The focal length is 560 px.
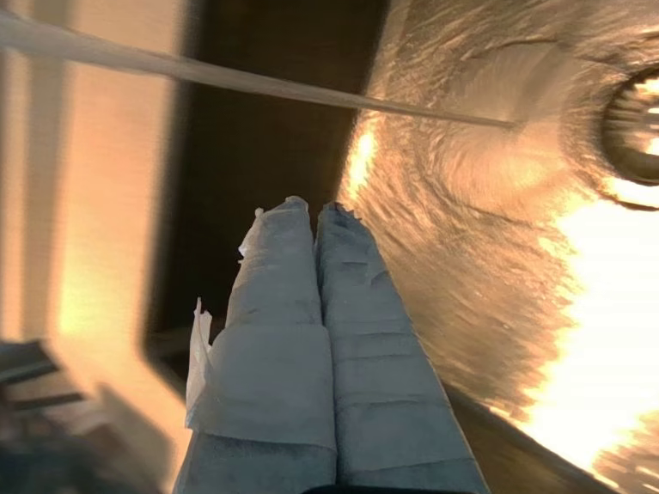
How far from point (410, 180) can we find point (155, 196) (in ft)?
0.784

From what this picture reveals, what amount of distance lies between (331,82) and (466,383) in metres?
0.308

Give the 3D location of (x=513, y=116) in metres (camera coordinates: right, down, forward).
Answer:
(0.147, -0.106, 0.473)

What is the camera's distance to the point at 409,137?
52.8 cm

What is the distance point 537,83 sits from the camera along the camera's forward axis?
46.0cm

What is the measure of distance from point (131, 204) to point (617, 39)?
15.21 inches

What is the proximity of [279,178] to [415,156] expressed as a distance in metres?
0.127

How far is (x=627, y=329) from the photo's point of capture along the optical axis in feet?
1.478

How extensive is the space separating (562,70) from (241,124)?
25.3 cm

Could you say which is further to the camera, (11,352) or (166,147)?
(11,352)

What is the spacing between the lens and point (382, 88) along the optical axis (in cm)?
53.6

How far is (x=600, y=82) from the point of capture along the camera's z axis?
0.434 m

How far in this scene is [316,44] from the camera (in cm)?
48.6

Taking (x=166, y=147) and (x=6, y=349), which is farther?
(x=6, y=349)

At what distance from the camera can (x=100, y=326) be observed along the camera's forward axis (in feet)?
1.650

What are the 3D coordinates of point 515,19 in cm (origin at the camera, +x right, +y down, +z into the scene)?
(14.4, -18.0, 46.0)

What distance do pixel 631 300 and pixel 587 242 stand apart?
52 mm

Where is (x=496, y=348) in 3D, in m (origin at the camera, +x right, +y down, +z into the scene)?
(0.145, 0.090, 0.514)

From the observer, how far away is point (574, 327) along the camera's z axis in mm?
473

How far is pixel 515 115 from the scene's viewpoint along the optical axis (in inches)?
18.60
